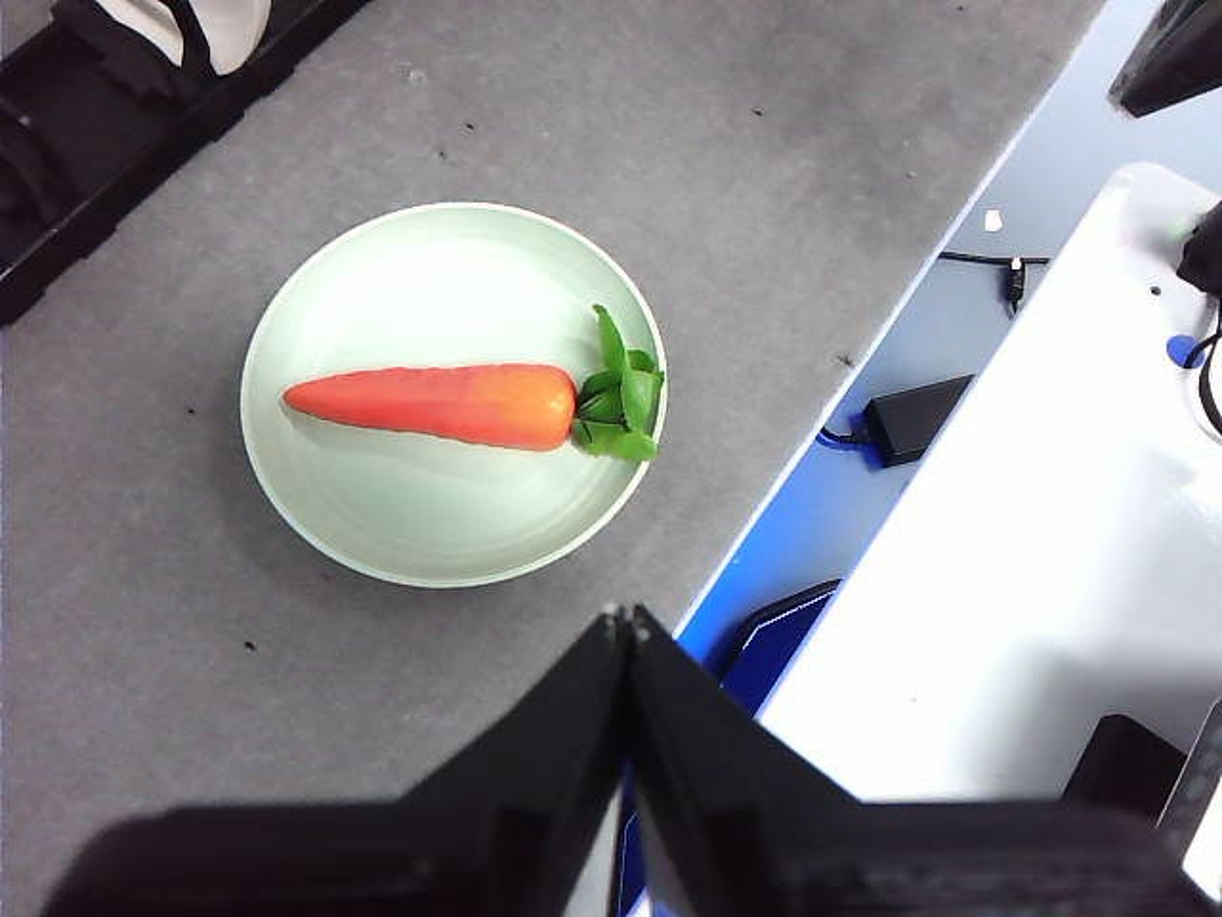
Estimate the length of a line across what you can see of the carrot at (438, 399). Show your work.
Actual span ≈ 13.5 cm
Edges: (289, 388), (573, 410)
Apparent span = sqrt((573 - 289)^2 + (410 - 388)^2) = 285 px
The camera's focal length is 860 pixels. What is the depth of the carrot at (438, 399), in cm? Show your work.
Depth = focal length * actual span / apparent span = 860 * 13.5 / 285 = 40.7 cm
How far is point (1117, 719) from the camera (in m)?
0.394
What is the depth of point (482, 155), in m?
0.492
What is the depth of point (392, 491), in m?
0.416
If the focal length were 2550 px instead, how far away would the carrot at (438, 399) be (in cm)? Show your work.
Depth = focal length * actual span / apparent span = 2550 * 13.5 / 285 = 120.8 cm
